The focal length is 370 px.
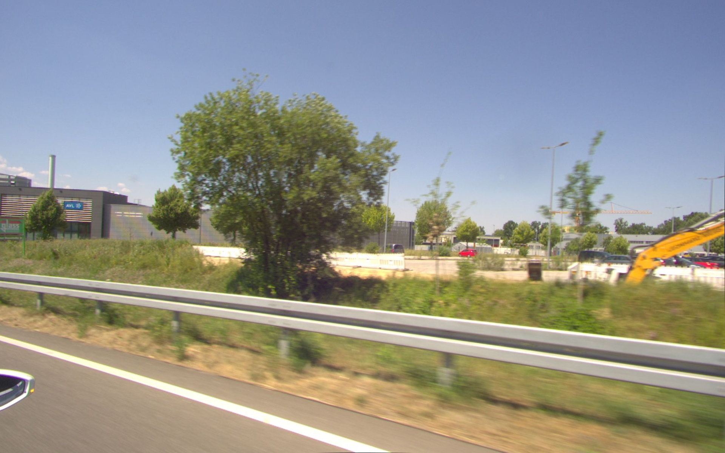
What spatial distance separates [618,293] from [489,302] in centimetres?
358

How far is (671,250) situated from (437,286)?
29.2 ft

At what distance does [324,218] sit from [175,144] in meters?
6.47

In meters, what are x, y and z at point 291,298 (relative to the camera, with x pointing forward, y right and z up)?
(13.70, -2.63, -2.33)

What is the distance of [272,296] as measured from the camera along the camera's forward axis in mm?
13870

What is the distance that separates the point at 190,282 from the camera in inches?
695

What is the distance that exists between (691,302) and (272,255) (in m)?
13.1

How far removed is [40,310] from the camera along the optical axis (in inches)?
277

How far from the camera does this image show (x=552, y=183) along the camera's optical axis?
31372 millimetres

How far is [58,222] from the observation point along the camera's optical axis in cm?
5903

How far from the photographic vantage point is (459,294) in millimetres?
12100

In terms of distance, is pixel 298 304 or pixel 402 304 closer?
pixel 402 304

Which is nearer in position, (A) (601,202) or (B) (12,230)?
(A) (601,202)

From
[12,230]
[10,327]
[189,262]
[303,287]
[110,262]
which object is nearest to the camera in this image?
[10,327]

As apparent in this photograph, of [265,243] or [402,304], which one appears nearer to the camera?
[402,304]

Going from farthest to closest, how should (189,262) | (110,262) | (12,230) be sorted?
1. (12,230)
2. (110,262)
3. (189,262)

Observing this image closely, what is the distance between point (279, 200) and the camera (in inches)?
517

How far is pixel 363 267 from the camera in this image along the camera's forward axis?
96.0 feet

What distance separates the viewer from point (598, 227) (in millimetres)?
10235

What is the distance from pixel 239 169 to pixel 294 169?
2110 millimetres

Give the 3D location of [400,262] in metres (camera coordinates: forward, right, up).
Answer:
(26.36, 2.63, -1.97)

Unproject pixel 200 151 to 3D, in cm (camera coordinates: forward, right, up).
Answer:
(1216, -533, 259)

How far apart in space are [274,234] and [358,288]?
3.94 metres
